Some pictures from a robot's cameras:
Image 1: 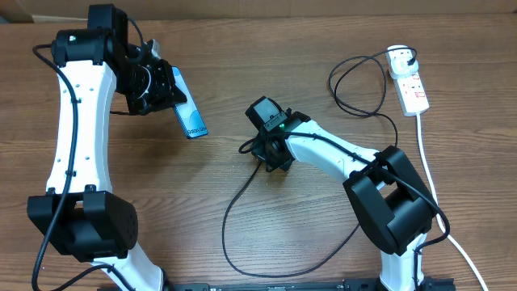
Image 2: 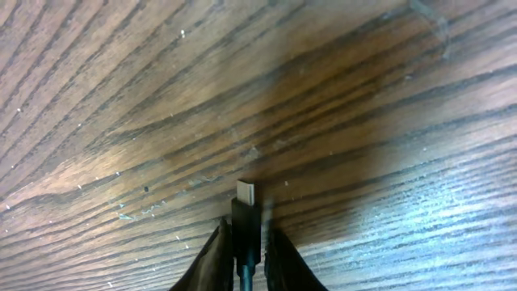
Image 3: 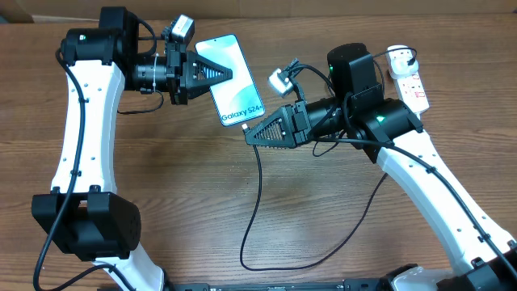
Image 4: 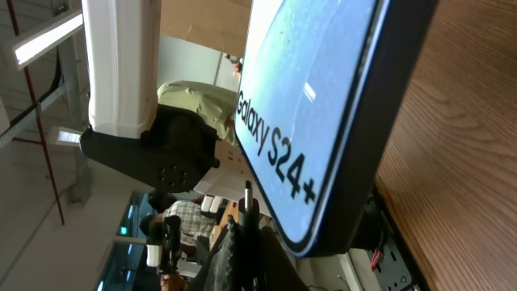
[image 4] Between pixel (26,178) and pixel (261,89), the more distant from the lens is pixel (26,178).
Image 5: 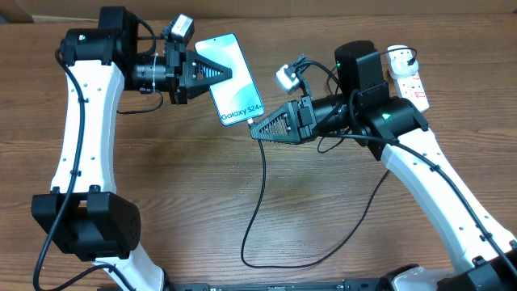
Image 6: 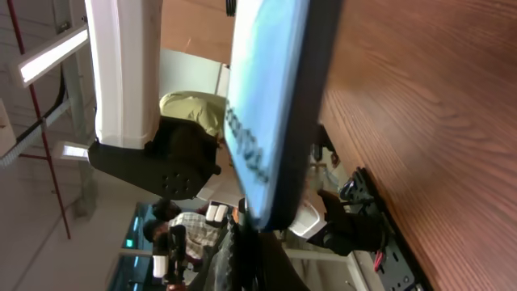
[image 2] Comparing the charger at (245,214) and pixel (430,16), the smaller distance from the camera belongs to pixel (430,16).
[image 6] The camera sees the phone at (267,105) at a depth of 57 mm.
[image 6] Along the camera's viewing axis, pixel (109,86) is 241 mm out.
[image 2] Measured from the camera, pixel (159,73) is 84 mm away.
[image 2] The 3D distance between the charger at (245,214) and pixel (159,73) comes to 55 mm.
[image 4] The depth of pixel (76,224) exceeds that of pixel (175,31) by 2544 mm.
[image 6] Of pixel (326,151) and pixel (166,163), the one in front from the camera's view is pixel (166,163).
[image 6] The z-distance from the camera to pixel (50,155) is 2887 mm.
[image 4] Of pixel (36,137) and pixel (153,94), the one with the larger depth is pixel (36,137).
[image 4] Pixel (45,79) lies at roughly 2681 mm from the camera.
